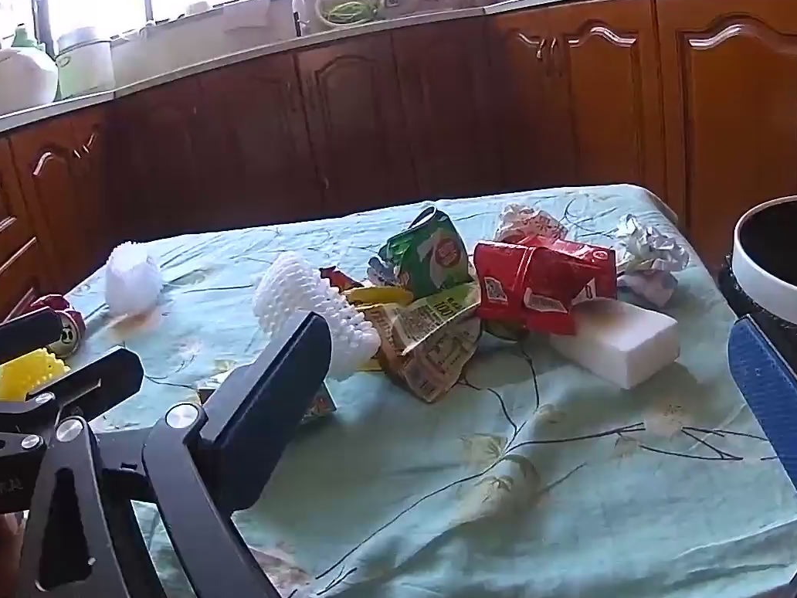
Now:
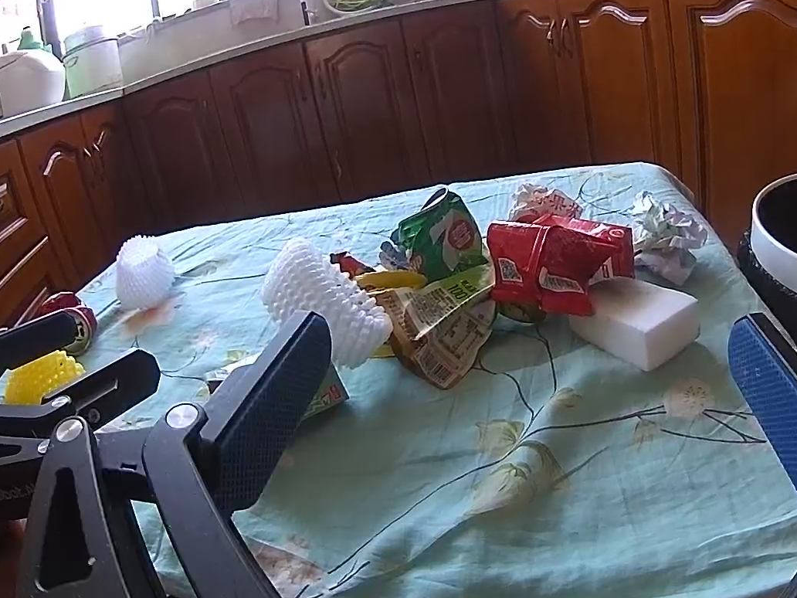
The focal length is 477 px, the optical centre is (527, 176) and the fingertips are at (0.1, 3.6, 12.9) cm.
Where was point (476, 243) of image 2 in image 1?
[462, 261]
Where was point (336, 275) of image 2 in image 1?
[326, 289]
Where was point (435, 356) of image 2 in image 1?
[421, 371]
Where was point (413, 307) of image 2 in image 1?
[400, 322]
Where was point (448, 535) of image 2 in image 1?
[433, 544]
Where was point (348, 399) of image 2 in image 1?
[335, 410]
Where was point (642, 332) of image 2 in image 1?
[623, 352]
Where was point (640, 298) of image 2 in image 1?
[622, 319]
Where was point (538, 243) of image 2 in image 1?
[523, 264]
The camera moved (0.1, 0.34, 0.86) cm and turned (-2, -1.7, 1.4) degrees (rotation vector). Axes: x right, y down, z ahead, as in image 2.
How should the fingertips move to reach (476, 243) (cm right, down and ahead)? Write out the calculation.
Match in image 1: (462, 261)
Lens distortion: small
With the camera's turn undone = (462, 261) rotated by (2, 1.7, -1.4) degrees = (479, 245)
Shift in x = 479 - 476 = 3 px, too small to triangulate
Depth ≈ 39.3 cm
Right of the camera = (x - centre x) × depth / focal length = (476 - 527) × 39.3 / 477 = -4.2 cm
Down from the camera = (y - centre y) × depth / focal length = (243 - 176) × 39.3 / 477 = 5.5 cm
From the fingertips = (right, down, depth) - fingertips = (-4.2, 5.5, 39.3) - (0.1, 3.6, 12.9) = (-4.3, 1.9, 26.4) cm
Would the fingertips close on that exact spot? no
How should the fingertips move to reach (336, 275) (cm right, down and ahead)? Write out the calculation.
Match in image 1: (326, 289)
Lens distortion: too large to triangulate
Depth ≈ 27.2 cm
Right of the camera ≈ -11.7 cm
Down from the camera ≈ 6.1 cm
From the fingertips = (right, down, depth) - fingertips = (-11.7, 6.1, 27.2) - (0.1, 3.6, 12.9) = (-11.8, 2.5, 14.3) cm
Would the fingertips close on that exact spot? no
